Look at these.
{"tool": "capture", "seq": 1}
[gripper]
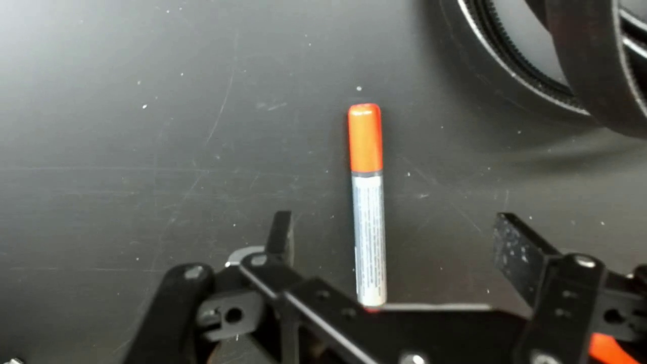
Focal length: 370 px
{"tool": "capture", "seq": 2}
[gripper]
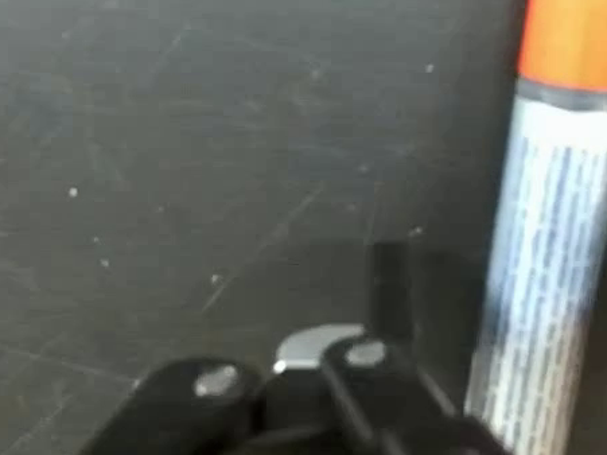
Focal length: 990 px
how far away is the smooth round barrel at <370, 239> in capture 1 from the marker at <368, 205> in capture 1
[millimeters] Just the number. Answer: 22
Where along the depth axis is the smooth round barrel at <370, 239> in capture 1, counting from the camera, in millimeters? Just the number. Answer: 220
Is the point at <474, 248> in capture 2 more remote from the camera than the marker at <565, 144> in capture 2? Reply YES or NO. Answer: YES
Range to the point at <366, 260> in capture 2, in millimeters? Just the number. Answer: 177
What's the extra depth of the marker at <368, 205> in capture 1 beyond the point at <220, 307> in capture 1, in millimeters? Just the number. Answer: 104
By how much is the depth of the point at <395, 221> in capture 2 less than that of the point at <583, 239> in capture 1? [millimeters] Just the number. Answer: 72
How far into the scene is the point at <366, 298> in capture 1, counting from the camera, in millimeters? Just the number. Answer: 230
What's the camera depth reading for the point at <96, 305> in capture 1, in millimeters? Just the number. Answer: 241
